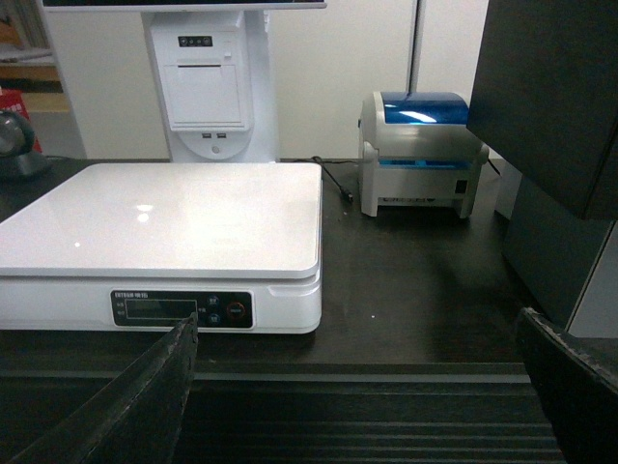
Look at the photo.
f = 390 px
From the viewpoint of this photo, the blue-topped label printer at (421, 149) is 55.7 cm away.
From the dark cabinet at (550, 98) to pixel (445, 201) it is 31.6 cm.
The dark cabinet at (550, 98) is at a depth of 30.2 cm.
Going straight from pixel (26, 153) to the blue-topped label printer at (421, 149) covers 75.4 cm.
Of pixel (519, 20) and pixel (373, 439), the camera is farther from pixel (373, 439).
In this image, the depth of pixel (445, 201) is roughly 61.3 cm.
